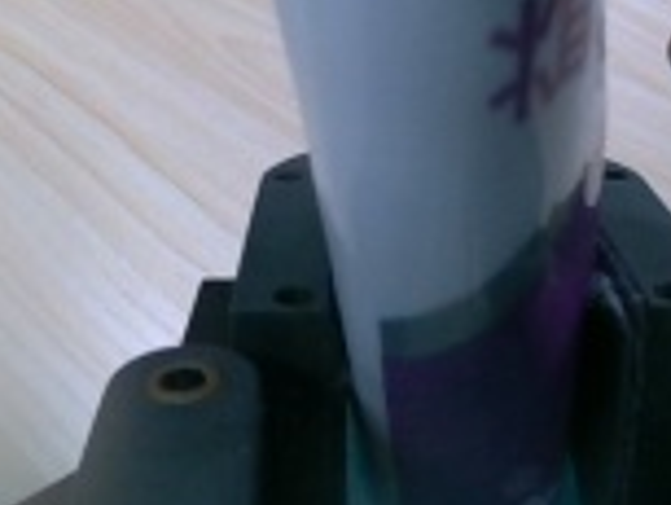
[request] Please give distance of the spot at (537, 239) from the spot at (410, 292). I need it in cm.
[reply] 1.0 cm.
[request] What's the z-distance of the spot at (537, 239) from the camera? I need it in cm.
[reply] 6.9 cm.
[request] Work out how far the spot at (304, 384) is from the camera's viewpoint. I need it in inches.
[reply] 3.1 in.
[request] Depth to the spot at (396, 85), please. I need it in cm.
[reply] 6.0 cm.
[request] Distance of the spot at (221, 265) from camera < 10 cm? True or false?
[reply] False.
